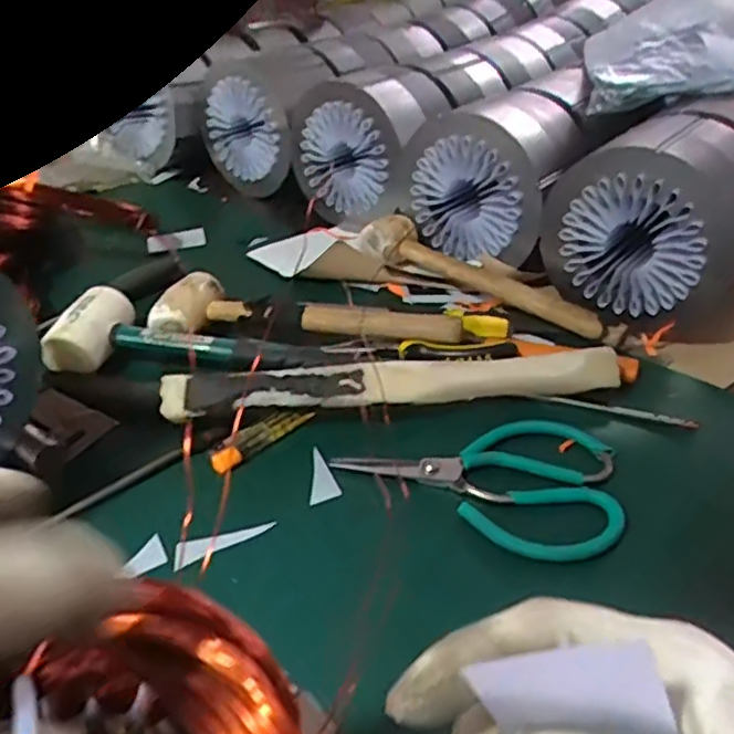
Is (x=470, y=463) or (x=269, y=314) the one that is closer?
(x=470, y=463)

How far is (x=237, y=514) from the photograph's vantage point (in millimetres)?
448

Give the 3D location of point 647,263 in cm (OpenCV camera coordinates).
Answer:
(22.7, -8.4, 55.9)

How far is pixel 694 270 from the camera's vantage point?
53.9cm

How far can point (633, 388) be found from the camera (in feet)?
1.743

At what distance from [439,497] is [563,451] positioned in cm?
9.9

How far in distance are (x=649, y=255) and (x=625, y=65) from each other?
0.240 metres

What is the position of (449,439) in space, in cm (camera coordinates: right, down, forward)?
(6.2, 5.4, 51.5)

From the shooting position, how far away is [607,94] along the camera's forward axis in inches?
25.65

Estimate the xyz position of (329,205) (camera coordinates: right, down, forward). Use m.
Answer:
(-0.042, -0.183, 0.780)

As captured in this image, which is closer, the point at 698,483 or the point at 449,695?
the point at 449,695

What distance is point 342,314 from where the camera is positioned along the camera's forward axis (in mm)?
576

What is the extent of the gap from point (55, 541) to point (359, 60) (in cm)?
84.4

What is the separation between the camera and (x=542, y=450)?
0.482m

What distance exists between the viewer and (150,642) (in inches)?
6.42

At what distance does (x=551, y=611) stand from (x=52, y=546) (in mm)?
129

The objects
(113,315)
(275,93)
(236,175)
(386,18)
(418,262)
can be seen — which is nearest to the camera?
(113,315)

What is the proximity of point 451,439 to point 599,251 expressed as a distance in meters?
0.211

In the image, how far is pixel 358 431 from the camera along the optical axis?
1.641 ft

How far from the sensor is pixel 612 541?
0.408 m

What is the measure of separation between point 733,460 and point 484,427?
6.66 inches

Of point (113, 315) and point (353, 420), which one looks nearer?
point (353, 420)

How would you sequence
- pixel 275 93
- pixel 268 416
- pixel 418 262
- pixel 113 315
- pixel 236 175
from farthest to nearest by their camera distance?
pixel 236 175 > pixel 275 93 > pixel 418 262 > pixel 113 315 > pixel 268 416
